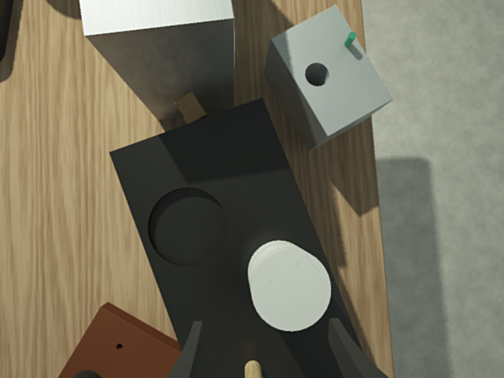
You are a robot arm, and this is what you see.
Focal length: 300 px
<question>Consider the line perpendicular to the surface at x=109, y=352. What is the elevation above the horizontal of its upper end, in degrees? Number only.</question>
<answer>90</answer>
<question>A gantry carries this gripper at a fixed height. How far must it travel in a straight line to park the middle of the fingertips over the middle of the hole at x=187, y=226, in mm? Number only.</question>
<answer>58</answer>
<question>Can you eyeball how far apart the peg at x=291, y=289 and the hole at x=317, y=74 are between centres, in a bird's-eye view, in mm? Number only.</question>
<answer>149</answer>
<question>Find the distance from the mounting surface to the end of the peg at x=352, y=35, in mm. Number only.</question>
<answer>11</answer>
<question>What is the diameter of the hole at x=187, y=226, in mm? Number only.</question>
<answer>53</answer>
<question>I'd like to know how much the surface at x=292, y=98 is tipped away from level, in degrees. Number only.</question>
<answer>90</answer>
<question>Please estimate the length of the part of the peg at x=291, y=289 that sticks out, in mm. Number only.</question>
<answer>44</answer>
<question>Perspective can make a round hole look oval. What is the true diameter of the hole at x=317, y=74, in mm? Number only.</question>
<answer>19</answer>
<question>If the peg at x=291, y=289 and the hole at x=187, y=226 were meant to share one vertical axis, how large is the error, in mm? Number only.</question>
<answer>69</answer>
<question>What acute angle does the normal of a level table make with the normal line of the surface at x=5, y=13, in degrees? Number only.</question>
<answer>90</answer>
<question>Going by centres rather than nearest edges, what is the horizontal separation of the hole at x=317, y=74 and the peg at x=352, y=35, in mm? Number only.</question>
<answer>35</answer>
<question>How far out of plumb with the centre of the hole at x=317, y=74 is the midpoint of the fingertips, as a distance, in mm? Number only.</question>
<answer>160</answer>
